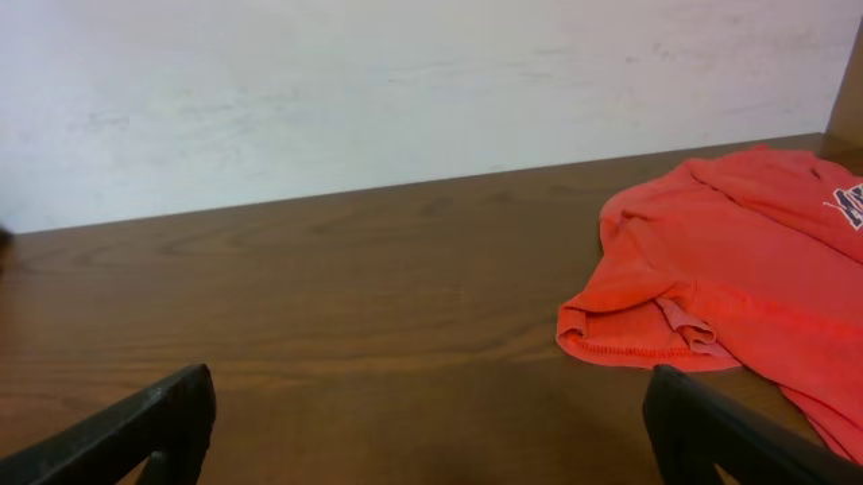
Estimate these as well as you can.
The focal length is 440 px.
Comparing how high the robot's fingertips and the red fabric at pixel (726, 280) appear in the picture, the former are lower.
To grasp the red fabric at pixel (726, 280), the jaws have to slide right.
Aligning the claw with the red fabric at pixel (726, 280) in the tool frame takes 23 centimeters to the right and 9 centimeters down.
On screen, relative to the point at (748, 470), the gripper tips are higher.
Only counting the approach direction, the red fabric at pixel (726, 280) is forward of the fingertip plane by 22 centimeters.
